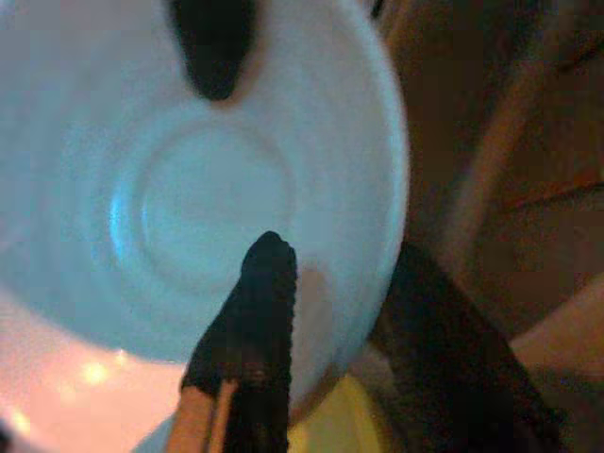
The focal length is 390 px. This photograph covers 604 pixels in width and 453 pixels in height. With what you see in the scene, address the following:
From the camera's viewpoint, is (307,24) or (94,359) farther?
(94,359)

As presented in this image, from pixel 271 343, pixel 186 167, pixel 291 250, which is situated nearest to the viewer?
pixel 271 343

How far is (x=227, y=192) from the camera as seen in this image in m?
0.140

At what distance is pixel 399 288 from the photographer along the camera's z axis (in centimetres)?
7.7

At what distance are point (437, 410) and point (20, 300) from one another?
15.3cm

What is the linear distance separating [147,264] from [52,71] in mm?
76

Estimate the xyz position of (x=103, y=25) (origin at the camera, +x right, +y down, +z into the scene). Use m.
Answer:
(-0.070, -0.070, 0.130)

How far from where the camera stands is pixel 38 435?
132mm

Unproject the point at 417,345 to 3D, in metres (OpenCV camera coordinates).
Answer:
(0.020, 0.022, 0.070)

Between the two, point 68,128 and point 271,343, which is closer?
point 271,343

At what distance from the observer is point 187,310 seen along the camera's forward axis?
0.144 m

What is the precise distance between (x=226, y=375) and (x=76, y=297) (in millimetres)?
118

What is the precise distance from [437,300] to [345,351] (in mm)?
23

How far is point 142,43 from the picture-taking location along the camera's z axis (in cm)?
13.4

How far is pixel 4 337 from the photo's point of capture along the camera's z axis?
0.139 metres

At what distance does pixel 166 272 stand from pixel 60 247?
1.69 inches

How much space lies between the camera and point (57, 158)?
0.144 metres

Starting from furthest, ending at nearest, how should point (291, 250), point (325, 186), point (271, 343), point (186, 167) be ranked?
point (186, 167)
point (325, 186)
point (291, 250)
point (271, 343)

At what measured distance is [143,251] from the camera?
15.1cm

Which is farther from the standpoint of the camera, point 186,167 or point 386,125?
point 186,167

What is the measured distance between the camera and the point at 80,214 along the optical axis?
0.150 m

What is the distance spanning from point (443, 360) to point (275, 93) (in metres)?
0.095

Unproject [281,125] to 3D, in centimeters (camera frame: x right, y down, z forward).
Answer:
(-0.8, -3.4, 12.9)
